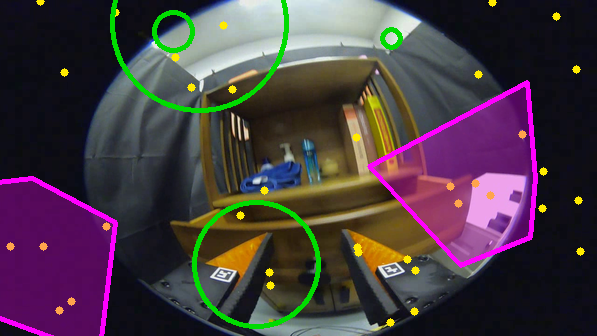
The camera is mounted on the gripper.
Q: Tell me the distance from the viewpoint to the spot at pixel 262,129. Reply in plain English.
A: The distance between the lens and the spot at pixel 262,129 is 29 in.
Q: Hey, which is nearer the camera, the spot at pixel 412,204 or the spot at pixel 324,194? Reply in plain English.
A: Weighing the spot at pixel 412,204 against the spot at pixel 324,194 for camera distance, the nearer is the spot at pixel 412,204.
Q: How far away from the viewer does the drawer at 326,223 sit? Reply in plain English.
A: The drawer at 326,223 is at a depth of 7 in.
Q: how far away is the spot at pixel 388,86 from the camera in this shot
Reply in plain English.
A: In this image, the depth of the spot at pixel 388,86 is roughly 13 in.
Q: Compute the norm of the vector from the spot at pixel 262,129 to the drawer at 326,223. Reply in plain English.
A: The 3D distance between the spot at pixel 262,129 and the drawer at 326,223 comes to 28 in.
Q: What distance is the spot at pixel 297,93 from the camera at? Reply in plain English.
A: Relative to the camera, the spot at pixel 297,93 sits at a depth of 21 in.
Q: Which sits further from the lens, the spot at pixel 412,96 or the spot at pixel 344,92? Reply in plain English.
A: In this photo, of the spot at pixel 344,92 and the spot at pixel 412,96, the more distant one is the spot at pixel 412,96.
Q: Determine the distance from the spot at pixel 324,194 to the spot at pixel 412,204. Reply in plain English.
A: Between the spot at pixel 324,194 and the spot at pixel 412,204, the distance is 8 in.
